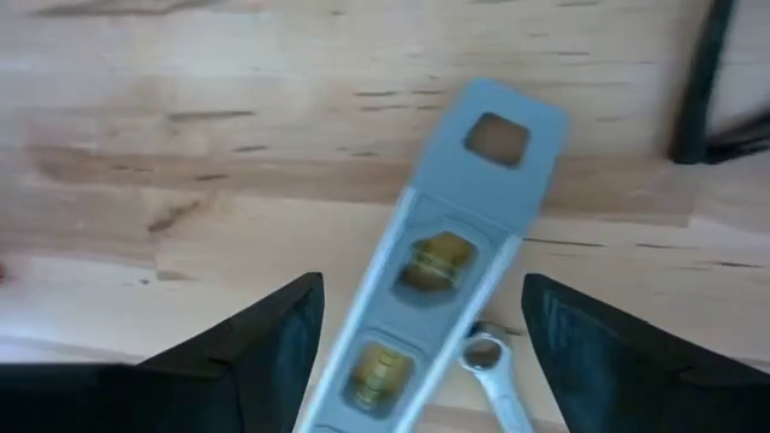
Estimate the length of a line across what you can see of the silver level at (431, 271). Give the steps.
True size ~ 4.0 cm
Opposite edges: (379, 244), (486, 299)
Apparent size = sqrt((486 - 379)**2 + (299 - 244)**2) = 120 px
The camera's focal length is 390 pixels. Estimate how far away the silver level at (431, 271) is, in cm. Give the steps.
Distance from the camera = focal length * true size / apparent size = 390 * 4.0 / 120 = 13.0 cm
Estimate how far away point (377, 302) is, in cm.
13.8
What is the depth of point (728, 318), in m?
0.13
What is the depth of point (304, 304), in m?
0.09
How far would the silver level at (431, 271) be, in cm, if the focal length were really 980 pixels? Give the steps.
Distance from the camera = focal length * true size / apparent size = 980 * 4.0 / 120 = 32.7 cm
